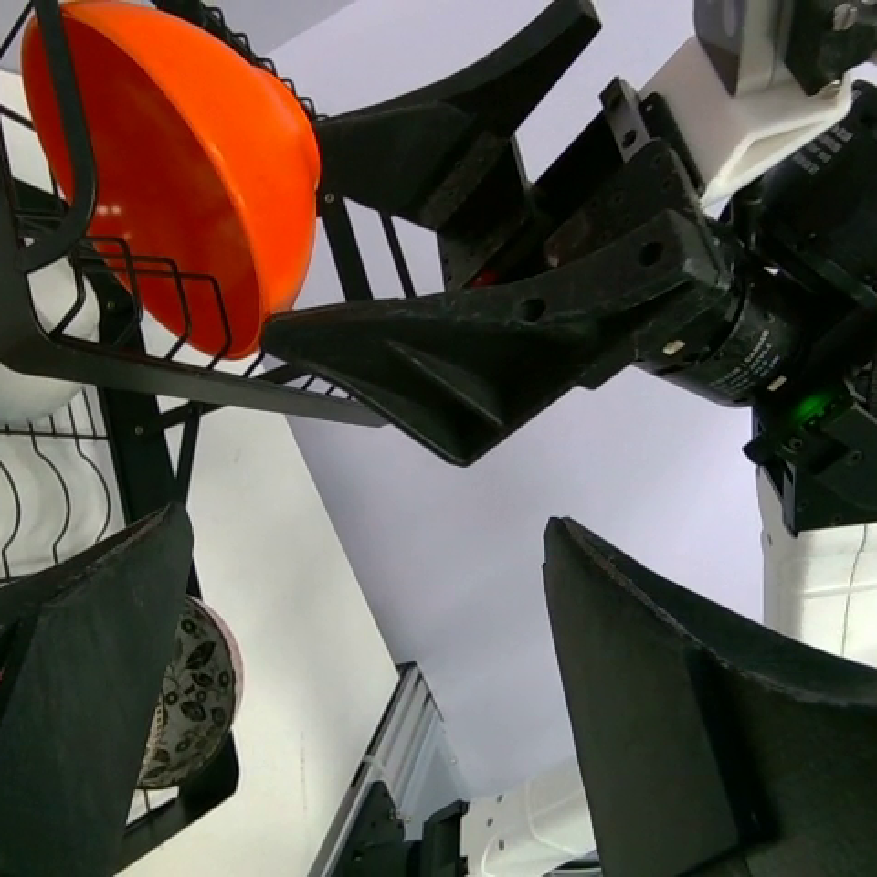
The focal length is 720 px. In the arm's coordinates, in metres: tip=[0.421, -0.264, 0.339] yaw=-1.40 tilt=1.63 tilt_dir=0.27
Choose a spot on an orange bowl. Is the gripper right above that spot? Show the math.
Orange bowl: at (203, 141)
Spot straight below the gripper: left of the picture
Error right in the picture ≈ -0.062 m, ignoring height (the point only appears right of the landing spot because of the viewpoint)
Error up in the picture ≈ 0.085 m
Picture right, in the arm's axes = (cos(yaw), sin(yaw)) = (cos(-1.40), sin(-1.40)) = (0.170, -0.985)
Picture up, in the arm's axes = (-sin(yaw), cos(yaw)) = (0.985, 0.170)
Move = error right * picture right + error up * picture up = -0.062 * (0.170, -0.985) + 0.085 * (0.985, 0.170) = (0.073, 0.076) m
New position = tip + move = (0.421, -0.264) + (0.073, 0.076) = (0.494, -0.188) m
Distance to move = sqrt(0.073^2 + 0.076^2) = 0.105 m
Lined up (within 0.02 m)? 0.105 >= 0.02, so no
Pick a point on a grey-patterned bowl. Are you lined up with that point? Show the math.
Grey-patterned bowl: at (203, 675)
Spot straight below the gripper: left of the picture
Error right in the picture ≈ 0.178 m
Error up in the picture ≈ 0.106 m
Picture right, in the arm's axes = (cos(yaw), sin(yaw)) = (cos(-1.40), sin(-1.40)) = (0.170, -0.985)
Picture up, in the arm's axes = (-sin(yaw), cos(yaw)) = (0.985, 0.170)
Move = error right * picture right + error up * picture up = 0.178 * (0.170, -0.985) + 0.106 * (0.985, 0.170) = (0.135, -0.157) m
New position = tip + move = (0.421, -0.264) + (0.135, -0.157) = (0.556, -0.421) m
Distance to move = sqrt(0.135^2 + (-0.157)^2) = 0.207 m
Lined up (within 0.02 m)? 0.207 >= 0.02, so no
